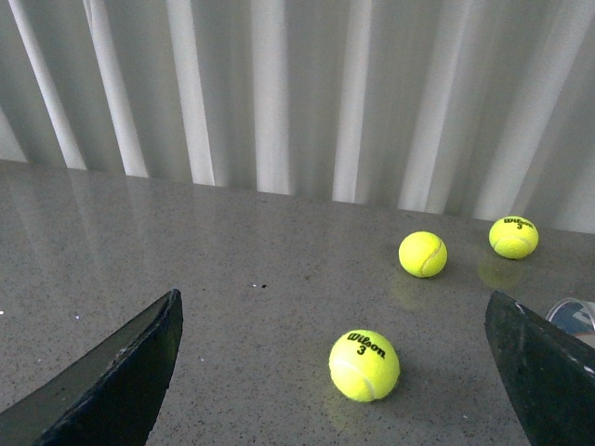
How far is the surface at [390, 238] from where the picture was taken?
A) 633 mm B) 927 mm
A) 633 mm
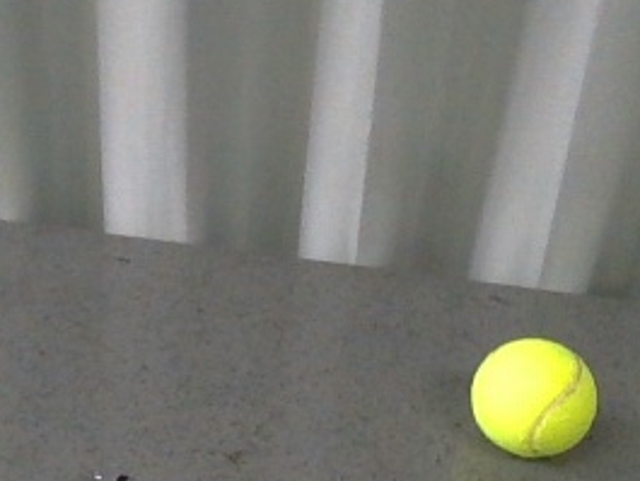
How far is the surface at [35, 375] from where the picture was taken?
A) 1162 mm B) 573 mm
B) 573 mm
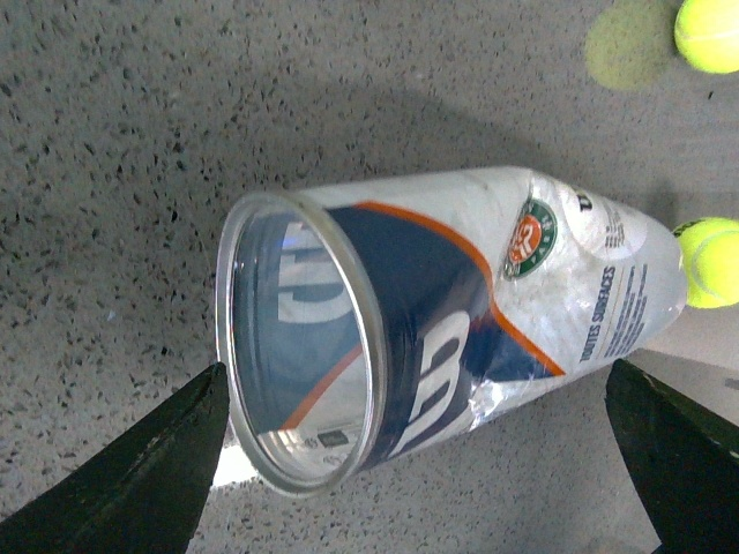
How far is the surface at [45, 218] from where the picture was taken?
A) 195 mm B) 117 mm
B) 117 mm
